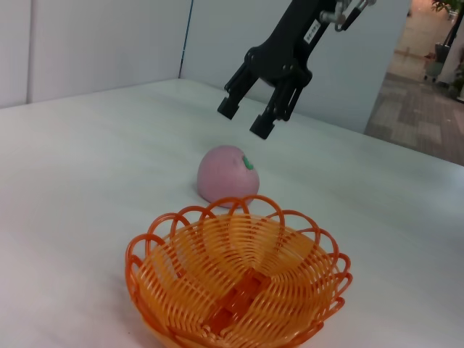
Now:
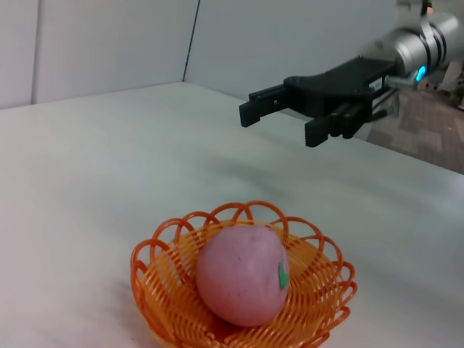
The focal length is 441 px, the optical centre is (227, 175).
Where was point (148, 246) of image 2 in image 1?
[143, 241]
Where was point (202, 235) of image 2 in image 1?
[198, 229]
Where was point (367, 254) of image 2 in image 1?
[364, 245]
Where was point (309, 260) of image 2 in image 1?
[305, 253]
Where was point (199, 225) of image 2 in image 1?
[194, 220]
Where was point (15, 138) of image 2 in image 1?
[11, 137]
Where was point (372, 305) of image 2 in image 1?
[368, 296]
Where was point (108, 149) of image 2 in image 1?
[104, 147]
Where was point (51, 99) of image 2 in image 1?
[46, 98]
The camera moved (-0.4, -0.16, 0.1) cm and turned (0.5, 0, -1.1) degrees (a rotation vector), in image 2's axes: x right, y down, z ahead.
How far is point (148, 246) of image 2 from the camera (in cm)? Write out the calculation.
Same point in image 1: (143, 241)
Lens distortion: small
Without the rotation = (143, 241) rotated by (-0.5, 0, 1.1) degrees = (142, 243)
Parallax in x = 142 − 148 = -6 px, too small to triangulate
Depth ≈ 33.2 cm
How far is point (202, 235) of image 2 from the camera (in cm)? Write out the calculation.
Same point in image 1: (198, 229)
Lens distortion: small
Without the rotation = (198, 229) rotated by (-0.5, 0, 1.1) degrees = (197, 232)
Parallax in x = 197 − 202 = -5 px, too small to triangulate
Depth ≈ 31.3 cm
